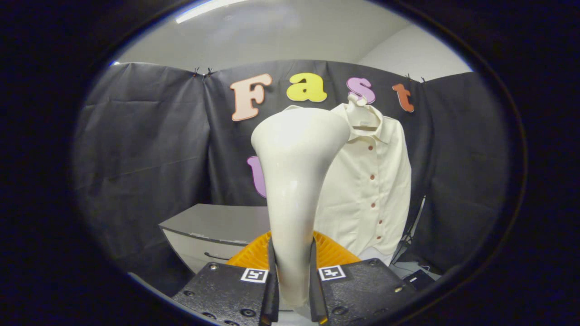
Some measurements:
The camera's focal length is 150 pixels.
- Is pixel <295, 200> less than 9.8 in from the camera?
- Yes
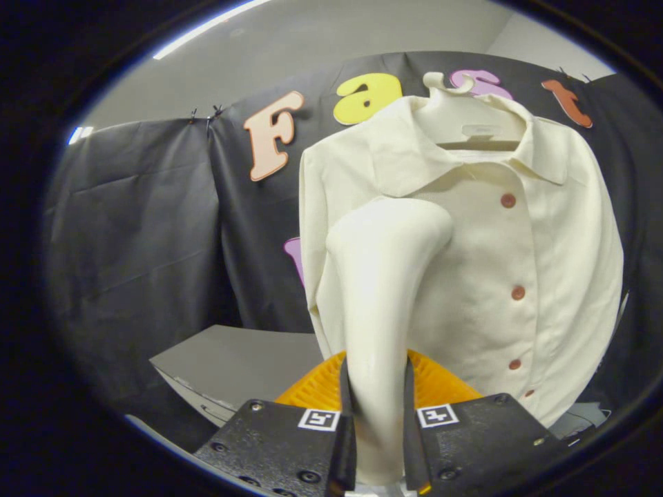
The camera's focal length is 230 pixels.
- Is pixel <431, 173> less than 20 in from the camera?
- Yes
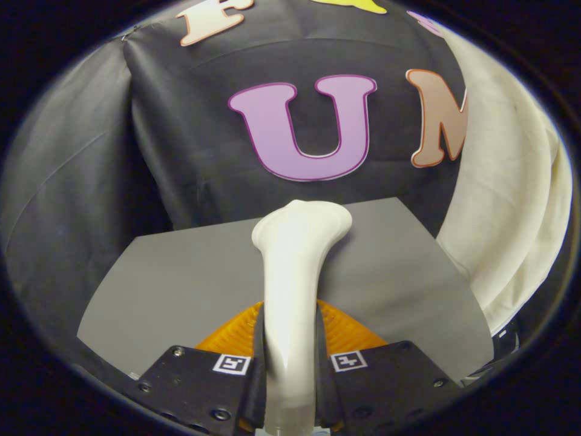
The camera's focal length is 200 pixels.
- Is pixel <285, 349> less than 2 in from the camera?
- No
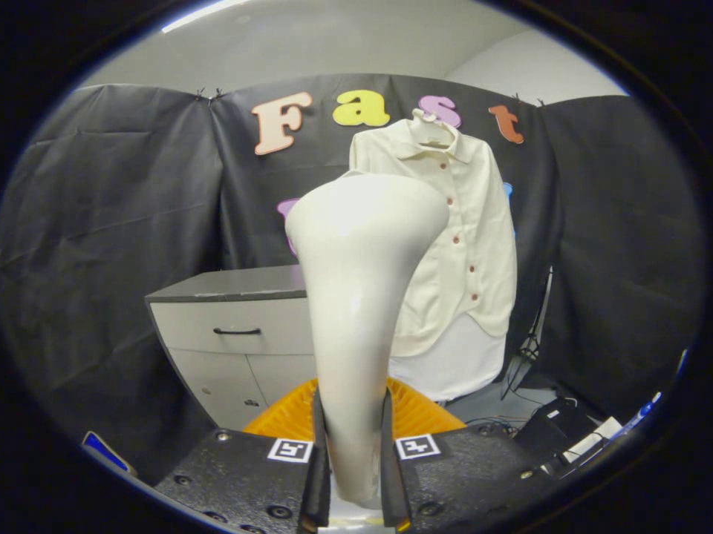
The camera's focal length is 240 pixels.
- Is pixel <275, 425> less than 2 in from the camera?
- No
